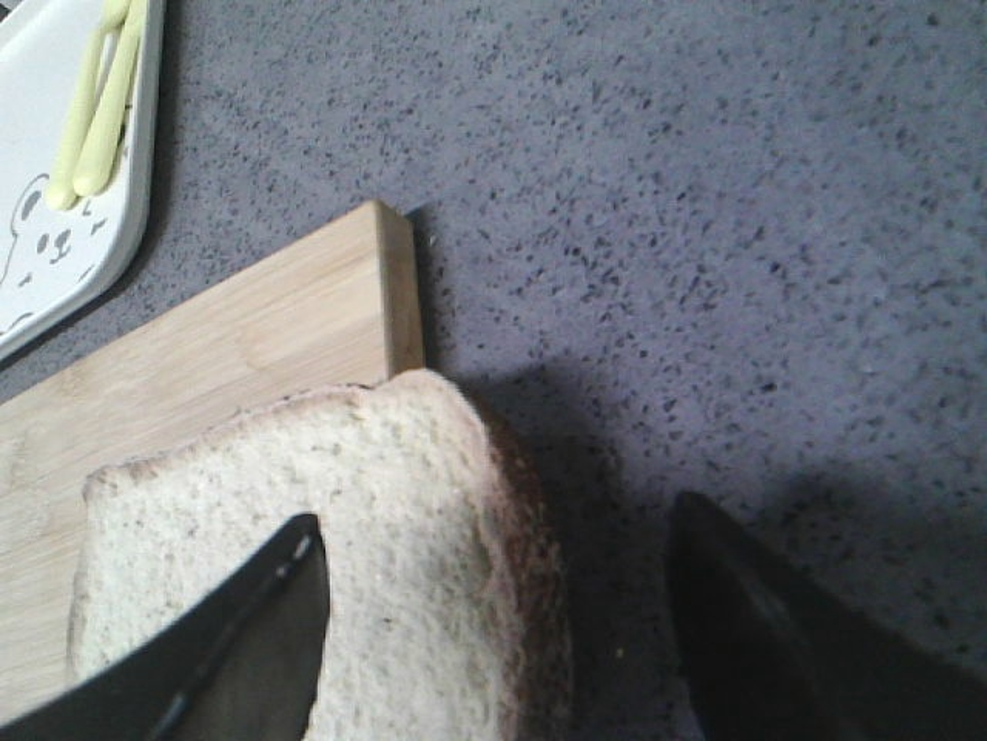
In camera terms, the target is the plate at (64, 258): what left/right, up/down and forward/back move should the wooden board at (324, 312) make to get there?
Left 5.7 in, up 1.2 in, forward 5.2 in
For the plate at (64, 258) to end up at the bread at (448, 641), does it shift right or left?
Right
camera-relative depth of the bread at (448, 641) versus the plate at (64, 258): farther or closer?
Closer
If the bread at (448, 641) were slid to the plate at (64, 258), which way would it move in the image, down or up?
Up
